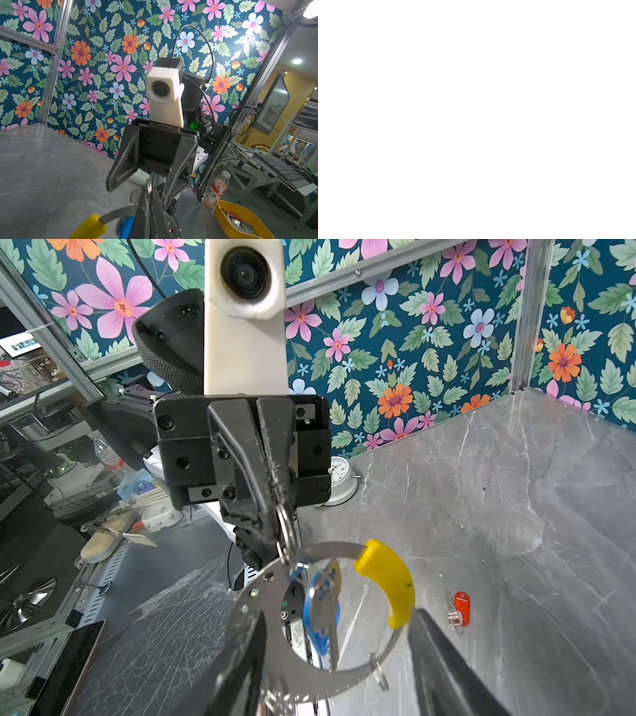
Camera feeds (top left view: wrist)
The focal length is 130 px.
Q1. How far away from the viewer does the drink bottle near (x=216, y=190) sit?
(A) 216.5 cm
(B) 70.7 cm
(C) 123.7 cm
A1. (B)

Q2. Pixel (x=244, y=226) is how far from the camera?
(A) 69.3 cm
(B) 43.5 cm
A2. (A)

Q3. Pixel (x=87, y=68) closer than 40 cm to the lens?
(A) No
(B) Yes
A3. (A)

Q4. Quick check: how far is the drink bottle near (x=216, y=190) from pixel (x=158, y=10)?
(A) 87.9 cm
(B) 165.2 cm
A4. (A)

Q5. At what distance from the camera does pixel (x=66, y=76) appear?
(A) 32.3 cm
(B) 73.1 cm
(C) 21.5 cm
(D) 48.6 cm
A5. (B)

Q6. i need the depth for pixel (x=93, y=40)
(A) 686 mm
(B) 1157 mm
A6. (A)

